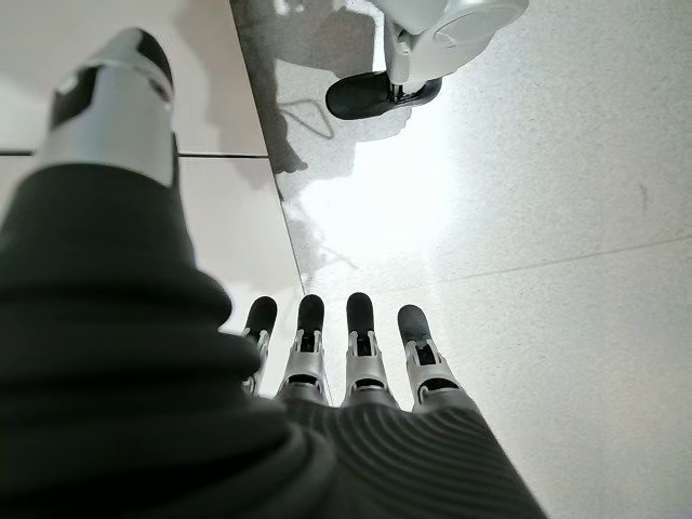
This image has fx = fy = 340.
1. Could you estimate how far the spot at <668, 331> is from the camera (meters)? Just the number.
0.621
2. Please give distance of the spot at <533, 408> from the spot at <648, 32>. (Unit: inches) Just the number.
25.7
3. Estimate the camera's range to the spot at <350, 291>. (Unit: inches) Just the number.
25.0
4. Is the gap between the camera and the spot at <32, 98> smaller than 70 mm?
No
